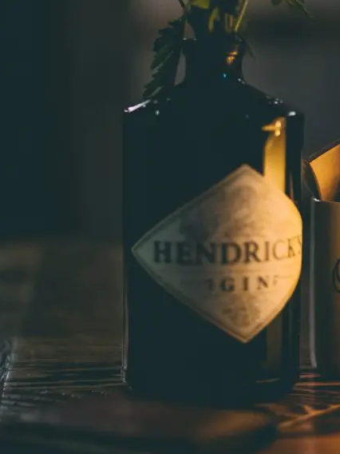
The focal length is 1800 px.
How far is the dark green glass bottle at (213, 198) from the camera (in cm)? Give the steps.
Opposite edges: (213, 38), (213, 399)
Real span ≈ 18.2 cm
Apparent span = 399 - 38 = 361 px
Depth = focal length · real span / apparent span = 1800 · 18.2 / 361 = 90.7 cm
